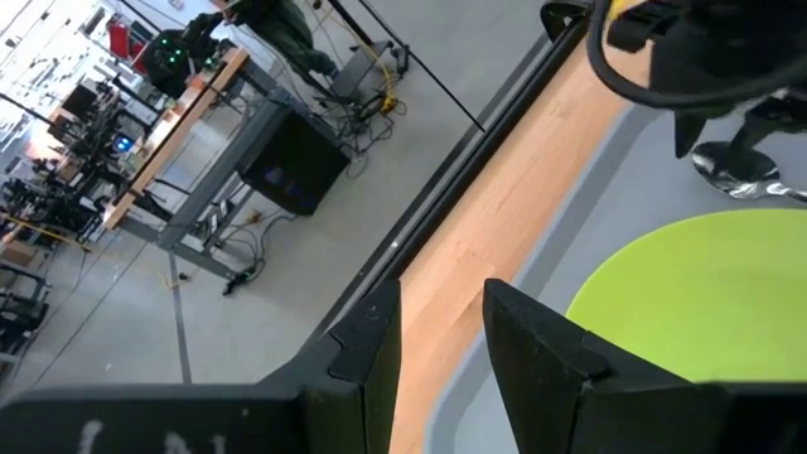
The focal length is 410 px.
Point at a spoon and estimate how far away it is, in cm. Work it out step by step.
Position in the image: (738, 169)
Opposite edges: (744, 199), (755, 151)
Apparent span = √((755 − 744)² + (199 − 151)²) = 49 px
Physical span ≈ 4.1 cm
Distance = focal length × physical span / apparent span = 410 × 4.1 / 49 = 34.3 cm
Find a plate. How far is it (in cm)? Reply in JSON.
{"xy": [694, 298], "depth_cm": 29.7}
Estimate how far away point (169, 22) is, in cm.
336.3
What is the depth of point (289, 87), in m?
2.960
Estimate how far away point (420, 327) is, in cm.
46.1
